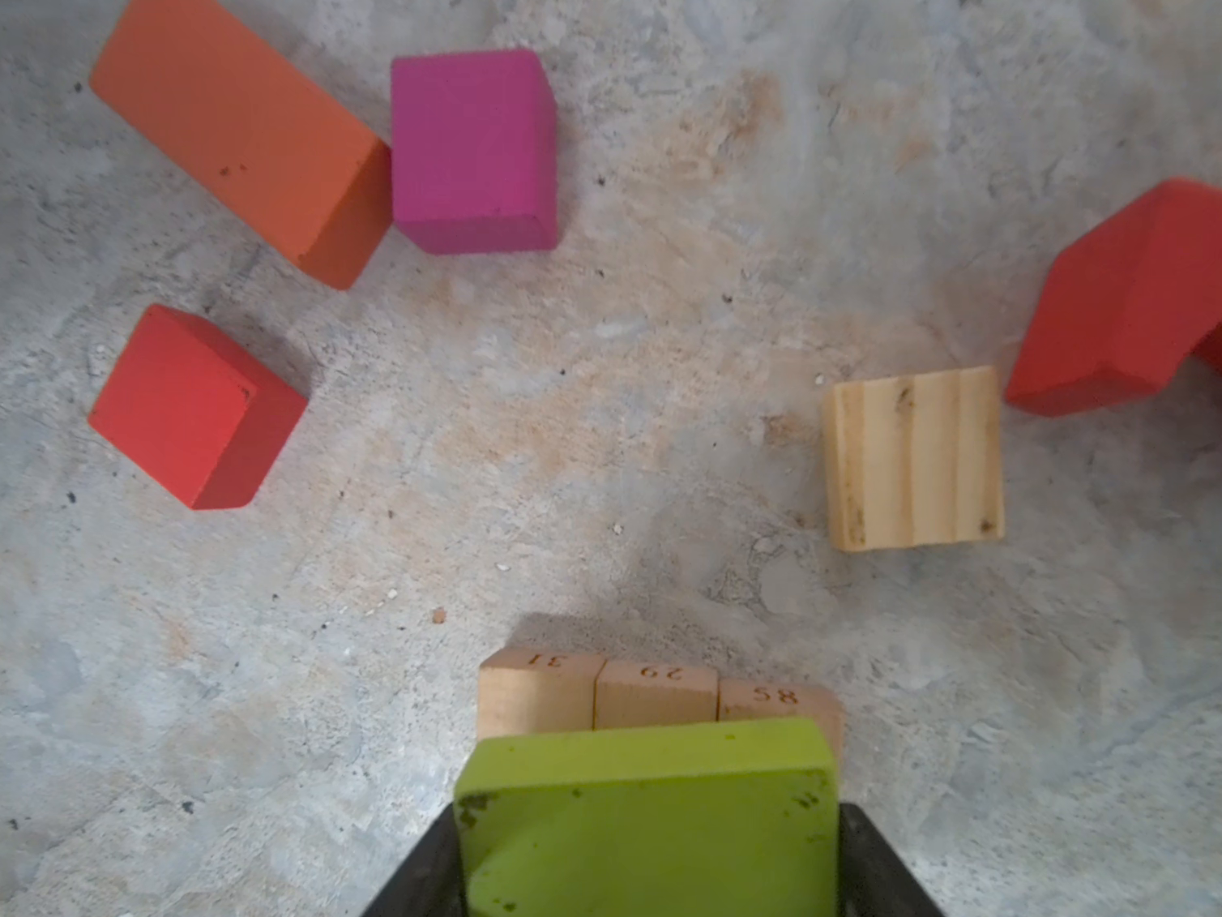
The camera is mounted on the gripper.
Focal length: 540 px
Could you check if the pink brick seen at [470, 103] is to the left or right of the green brick seen at [660, 836] in this image? -> left
Is the 6 centimeters opening of the gripper too small for the small tan block seen at [913, 454]? -> nope
When the pink brick seen at [470, 103] is moved to the red arch seen at [1134, 302], does it go right or left in the photo? -> right
which way would the small tan block seen at [913, 454] have to go, left or right, to be in the middle of the frame horizontally? -> left
The green brick seen at [660, 836] won't move. To reach it, does the small tan block seen at [913, 454] go up or down in the image? -> down
Considering only the image's vertical axis, to reach the green brick seen at [660, 836], which way does the pink brick seen at [470, 103] need to move? -> down
When the red arch seen at [1134, 302] is moved to the small tan block seen at [913, 454], is the motion up or down in the image? -> down
